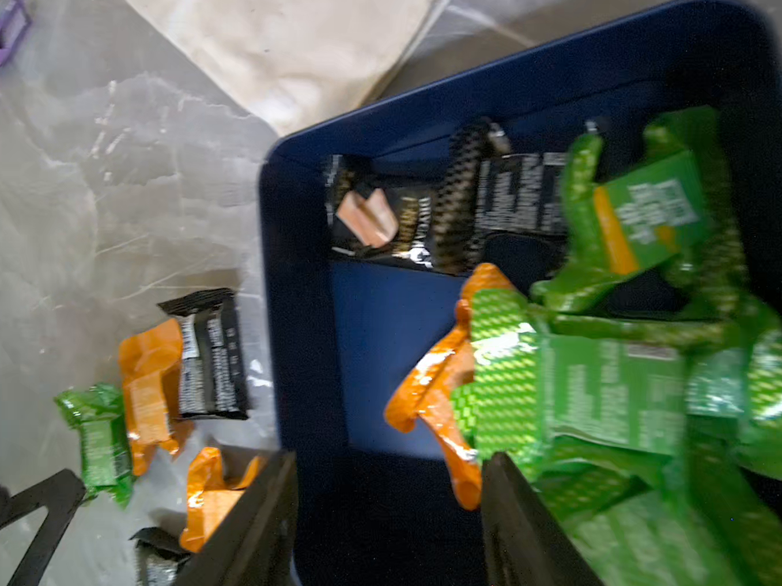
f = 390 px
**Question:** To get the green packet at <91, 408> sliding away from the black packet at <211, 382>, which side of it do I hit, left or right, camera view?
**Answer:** right

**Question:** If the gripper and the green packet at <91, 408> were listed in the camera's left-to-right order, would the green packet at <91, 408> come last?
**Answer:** no

